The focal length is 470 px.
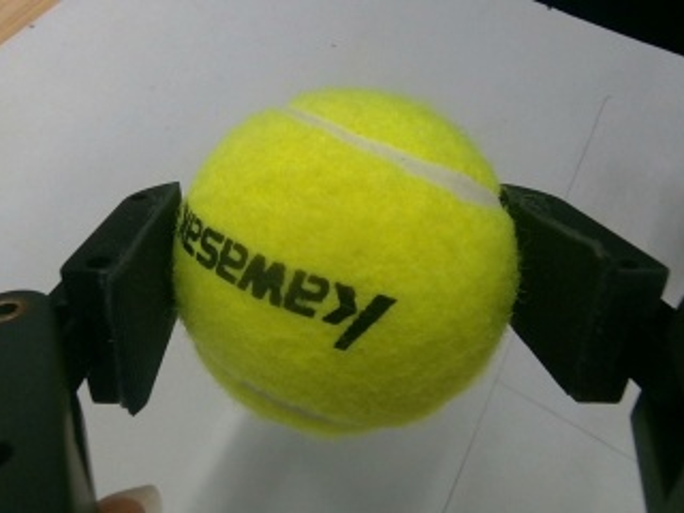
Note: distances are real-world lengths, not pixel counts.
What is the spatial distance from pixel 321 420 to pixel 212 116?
18.8 cm

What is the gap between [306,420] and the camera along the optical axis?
9.3cm

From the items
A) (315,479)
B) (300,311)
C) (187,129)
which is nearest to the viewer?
(300,311)

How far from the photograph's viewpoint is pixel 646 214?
0.24 m

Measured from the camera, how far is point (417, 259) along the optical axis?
0.266ft

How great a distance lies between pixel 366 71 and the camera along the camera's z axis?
0.26 meters

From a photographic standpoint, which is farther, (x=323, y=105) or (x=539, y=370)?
(x=539, y=370)

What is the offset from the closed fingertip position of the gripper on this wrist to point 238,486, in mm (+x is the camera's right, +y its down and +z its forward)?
(-33, 84, 50)

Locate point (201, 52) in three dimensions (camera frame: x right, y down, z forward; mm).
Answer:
(-79, -115, 255)

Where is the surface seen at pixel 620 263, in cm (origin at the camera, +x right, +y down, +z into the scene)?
(4.6, 0.1, 8.0)

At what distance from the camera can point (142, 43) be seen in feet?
0.83

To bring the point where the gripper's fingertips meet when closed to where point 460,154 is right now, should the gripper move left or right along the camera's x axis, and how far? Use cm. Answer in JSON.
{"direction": "right", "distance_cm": 2.6}

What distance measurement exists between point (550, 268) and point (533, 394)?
0.12 meters

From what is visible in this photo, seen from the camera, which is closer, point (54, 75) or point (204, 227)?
point (204, 227)

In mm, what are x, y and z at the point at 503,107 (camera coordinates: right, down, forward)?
(89, -82, 263)

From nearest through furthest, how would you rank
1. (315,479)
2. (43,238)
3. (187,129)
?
(315,479), (43,238), (187,129)

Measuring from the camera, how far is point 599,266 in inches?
3.19

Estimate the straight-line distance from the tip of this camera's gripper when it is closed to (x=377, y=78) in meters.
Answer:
0.18

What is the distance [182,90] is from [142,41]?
4.7 centimetres

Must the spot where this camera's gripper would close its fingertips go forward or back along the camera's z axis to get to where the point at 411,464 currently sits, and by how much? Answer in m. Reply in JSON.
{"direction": "forward", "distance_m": 0.062}

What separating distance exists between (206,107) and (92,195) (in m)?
0.07

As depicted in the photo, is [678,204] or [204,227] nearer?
[204,227]

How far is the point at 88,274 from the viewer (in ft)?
0.24

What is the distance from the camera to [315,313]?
0.267 ft

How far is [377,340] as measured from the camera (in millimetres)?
82

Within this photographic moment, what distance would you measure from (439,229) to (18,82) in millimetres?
255
